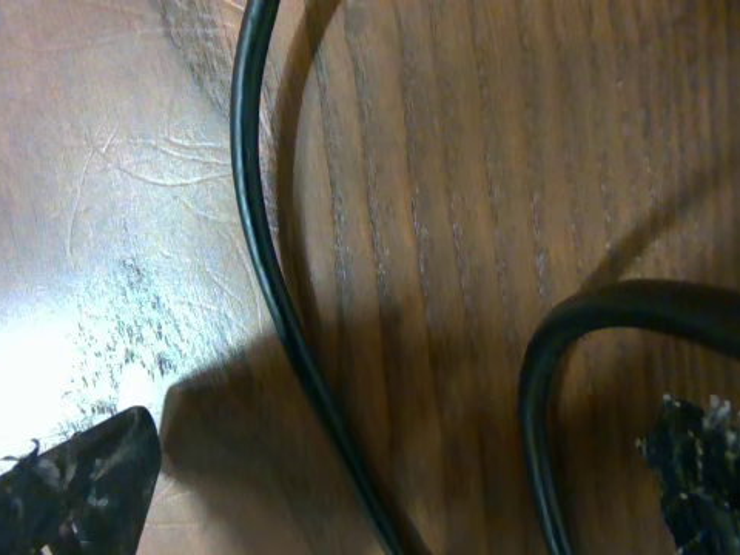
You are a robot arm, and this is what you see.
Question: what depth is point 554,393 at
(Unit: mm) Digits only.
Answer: 94

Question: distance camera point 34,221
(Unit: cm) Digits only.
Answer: 10

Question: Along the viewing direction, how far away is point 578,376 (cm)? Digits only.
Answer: 9

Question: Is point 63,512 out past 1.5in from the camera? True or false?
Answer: true

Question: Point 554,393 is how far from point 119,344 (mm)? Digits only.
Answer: 85

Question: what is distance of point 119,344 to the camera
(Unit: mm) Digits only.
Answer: 101

